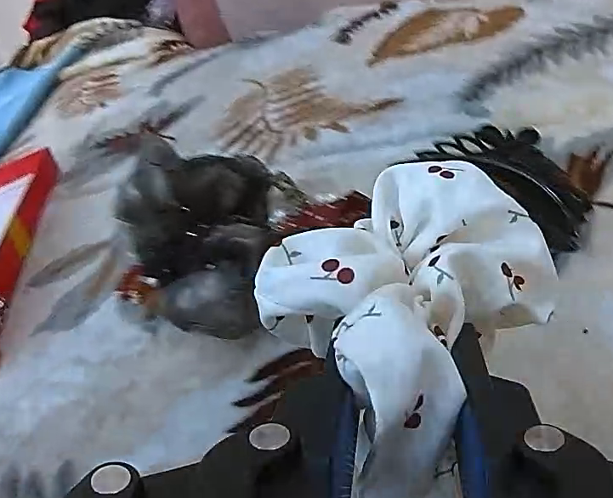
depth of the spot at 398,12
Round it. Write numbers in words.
Fifty-three centimetres.
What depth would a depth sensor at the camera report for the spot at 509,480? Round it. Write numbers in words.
Seven centimetres.
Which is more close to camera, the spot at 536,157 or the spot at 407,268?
The spot at 407,268.
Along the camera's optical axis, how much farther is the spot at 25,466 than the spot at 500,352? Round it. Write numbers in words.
Three centimetres.
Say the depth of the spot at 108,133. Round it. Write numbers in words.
Fifty-three centimetres.
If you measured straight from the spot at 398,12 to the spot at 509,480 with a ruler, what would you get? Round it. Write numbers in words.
Fifty-five centimetres.
